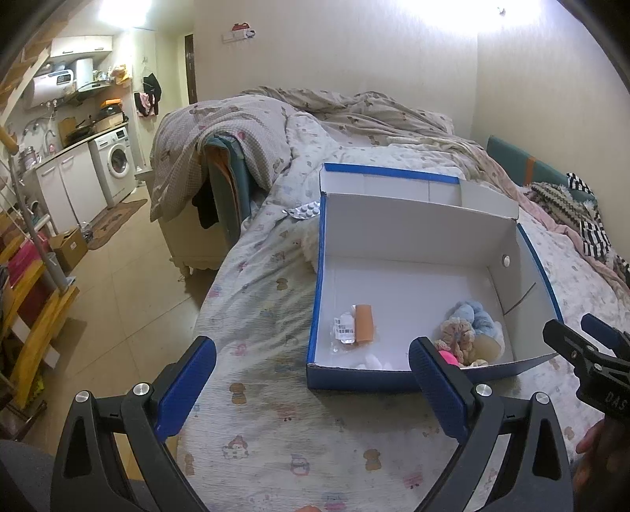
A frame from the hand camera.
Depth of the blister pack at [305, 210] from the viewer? Roughly 23.5 in from the viewpoint.
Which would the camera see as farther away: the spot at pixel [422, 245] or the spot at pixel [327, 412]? I'd go with the spot at pixel [422, 245].
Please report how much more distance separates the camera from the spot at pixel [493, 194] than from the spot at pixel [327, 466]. Looks like 6.8 in.
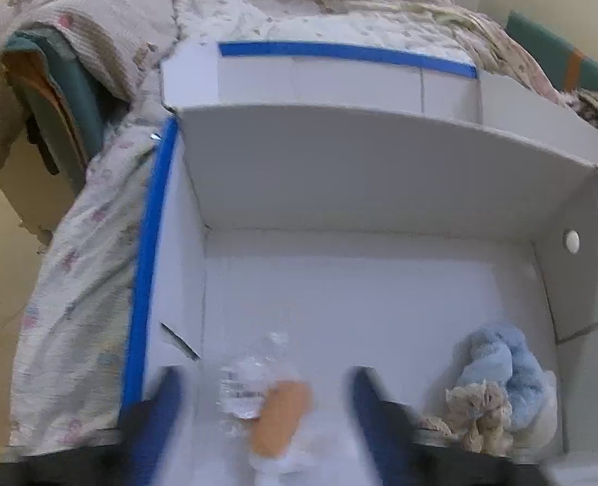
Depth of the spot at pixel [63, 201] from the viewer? Roughly 27.7 in from the viewpoint.
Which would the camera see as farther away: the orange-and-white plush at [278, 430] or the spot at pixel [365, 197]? I'd go with the spot at pixel [365, 197].
